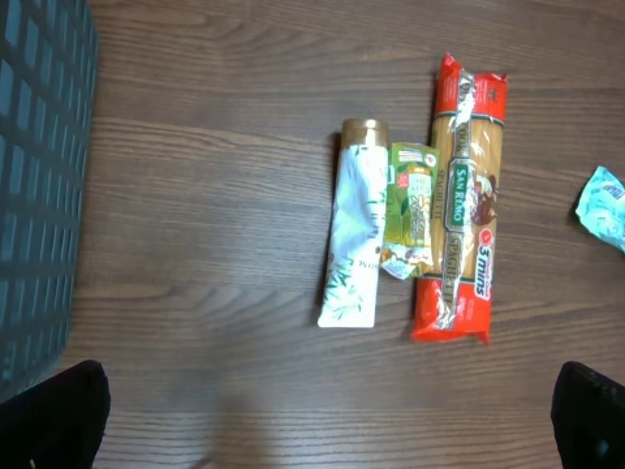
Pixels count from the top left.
<question>distance camera point x=400, y=160
A) 176.8 cm B) 43.2 cm C) 87.4 cm</question>
<answer>B</answer>
<question>Judging by depth only, is point x=199, y=143 nearer to the viewer than point x=8, y=335?
A) Yes B) No</question>
<answer>B</answer>
<question>If I'm looking through this camera, how far away is point x=203, y=85?
A) 31.7 cm B) 44.4 cm</question>
<answer>B</answer>
<question>How far apart are point x=203, y=85 and point x=199, y=143 in real space, point to point?
A) 6.3 cm B) 3.2 cm</question>
<answer>A</answer>
<question>distance camera point x=499, y=151
A) 13.4 cm B) 25.0 cm C) 87.8 cm D) 46.9 cm</question>
<answer>D</answer>
<question>Depth estimate for point x=289, y=438, please.
A) 26.1 cm B) 43.1 cm C) 9.6 cm D) 15.8 cm</question>
<answer>B</answer>
<question>How far do you reckon point x=400, y=160 is from point x=8, y=335?
A) 75.3 cm B) 51.3 cm C) 35.0 cm</question>
<answer>C</answer>
<question>how far away is point x=386, y=185 from the camera in this shot
A) 41.8 cm B) 72.6 cm C) 126.2 cm D) 24.0 cm</question>
<answer>A</answer>
